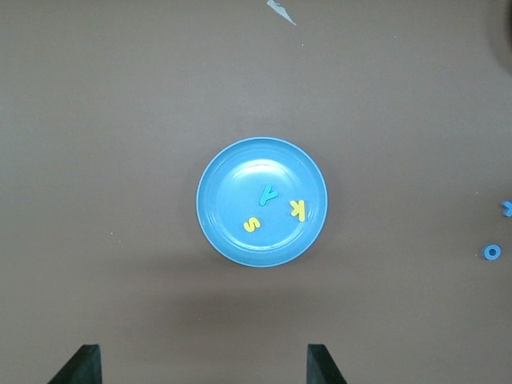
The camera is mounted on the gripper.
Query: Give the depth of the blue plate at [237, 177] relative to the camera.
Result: 54.1 centimetres
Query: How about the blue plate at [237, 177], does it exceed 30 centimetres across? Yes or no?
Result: no
